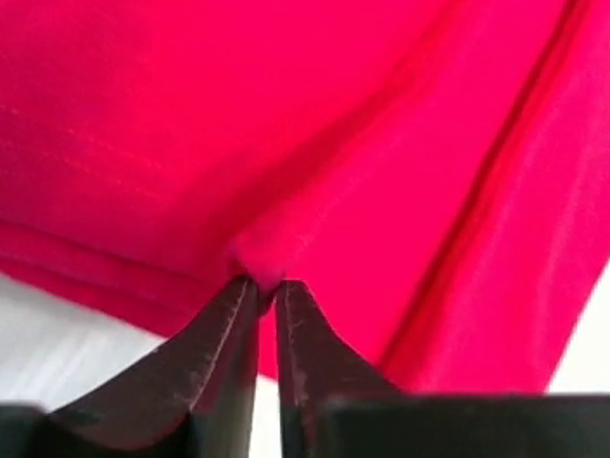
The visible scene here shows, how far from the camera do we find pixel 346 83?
6.80 inches

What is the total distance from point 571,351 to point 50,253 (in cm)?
19.5

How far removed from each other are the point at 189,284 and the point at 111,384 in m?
0.078

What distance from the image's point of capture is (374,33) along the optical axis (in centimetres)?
17.3

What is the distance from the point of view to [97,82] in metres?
0.145

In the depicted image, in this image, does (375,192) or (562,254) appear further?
(562,254)

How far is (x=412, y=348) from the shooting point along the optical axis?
0.671 ft

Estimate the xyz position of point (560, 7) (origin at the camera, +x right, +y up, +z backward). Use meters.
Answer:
(0.075, 0.065, -0.198)

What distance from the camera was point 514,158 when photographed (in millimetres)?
201

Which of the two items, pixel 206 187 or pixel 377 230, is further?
pixel 377 230

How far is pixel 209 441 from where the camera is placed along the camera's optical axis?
69 mm

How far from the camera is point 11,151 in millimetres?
139

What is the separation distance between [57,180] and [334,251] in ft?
0.247

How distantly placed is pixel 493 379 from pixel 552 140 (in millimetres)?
80

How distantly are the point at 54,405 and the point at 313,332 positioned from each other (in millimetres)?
88

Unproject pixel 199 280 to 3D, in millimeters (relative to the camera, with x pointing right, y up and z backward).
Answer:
(-26, -13, -166)

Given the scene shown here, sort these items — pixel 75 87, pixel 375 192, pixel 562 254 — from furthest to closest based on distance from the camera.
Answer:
pixel 562 254, pixel 375 192, pixel 75 87

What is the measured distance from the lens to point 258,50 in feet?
0.527

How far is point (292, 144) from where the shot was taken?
0.170 meters

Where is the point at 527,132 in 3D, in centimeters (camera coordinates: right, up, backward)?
(6.6, 2.9, -20.0)

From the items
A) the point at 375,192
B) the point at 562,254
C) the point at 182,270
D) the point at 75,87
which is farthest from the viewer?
the point at 562,254

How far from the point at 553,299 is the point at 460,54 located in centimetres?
9.6

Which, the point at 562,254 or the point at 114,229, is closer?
the point at 114,229
